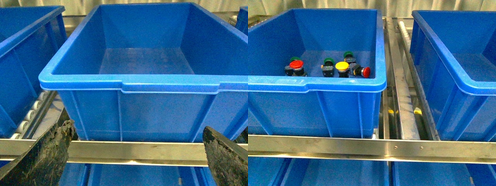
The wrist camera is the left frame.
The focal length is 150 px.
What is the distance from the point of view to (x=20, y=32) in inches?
13.89

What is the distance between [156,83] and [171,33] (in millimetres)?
506

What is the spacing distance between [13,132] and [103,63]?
1.124ft

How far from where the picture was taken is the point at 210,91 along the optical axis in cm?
18.7

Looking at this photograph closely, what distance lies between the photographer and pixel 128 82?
186 mm

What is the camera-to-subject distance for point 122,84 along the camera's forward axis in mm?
188

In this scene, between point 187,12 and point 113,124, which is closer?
point 113,124

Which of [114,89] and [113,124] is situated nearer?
[114,89]

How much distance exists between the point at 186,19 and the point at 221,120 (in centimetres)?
46.5

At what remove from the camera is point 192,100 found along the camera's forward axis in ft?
0.71

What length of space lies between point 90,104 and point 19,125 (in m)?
0.25

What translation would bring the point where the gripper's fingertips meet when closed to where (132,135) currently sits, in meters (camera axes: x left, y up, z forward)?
(-0.009, -0.054, 0.188)

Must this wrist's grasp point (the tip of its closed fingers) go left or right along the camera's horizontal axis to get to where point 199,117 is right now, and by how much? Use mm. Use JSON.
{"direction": "right", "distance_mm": 110}

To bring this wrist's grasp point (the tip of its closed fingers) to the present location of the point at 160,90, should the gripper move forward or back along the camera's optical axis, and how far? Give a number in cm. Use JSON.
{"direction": "forward", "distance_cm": 8.7}

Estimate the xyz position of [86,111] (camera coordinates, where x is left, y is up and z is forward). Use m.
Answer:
(0.060, -0.027, 0.247)

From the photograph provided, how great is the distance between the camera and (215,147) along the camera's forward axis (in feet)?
0.28

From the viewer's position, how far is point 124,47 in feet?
2.15

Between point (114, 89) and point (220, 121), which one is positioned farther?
point (220, 121)

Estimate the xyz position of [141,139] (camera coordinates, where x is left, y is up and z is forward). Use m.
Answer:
(-0.034, -0.086, 0.296)

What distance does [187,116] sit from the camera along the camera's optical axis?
24.0 cm

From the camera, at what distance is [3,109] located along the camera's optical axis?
326 mm

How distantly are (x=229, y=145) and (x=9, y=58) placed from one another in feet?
1.31

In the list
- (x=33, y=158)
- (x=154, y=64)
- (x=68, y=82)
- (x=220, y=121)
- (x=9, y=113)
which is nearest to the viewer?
(x=33, y=158)

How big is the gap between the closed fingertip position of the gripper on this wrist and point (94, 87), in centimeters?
11.1

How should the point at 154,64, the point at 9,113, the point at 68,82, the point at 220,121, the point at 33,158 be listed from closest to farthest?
the point at 33,158 < the point at 68,82 < the point at 220,121 < the point at 9,113 < the point at 154,64

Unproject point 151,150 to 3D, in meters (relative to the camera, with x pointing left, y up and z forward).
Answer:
(-0.050, -0.103, 0.286)

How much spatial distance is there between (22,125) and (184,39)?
1.977ft
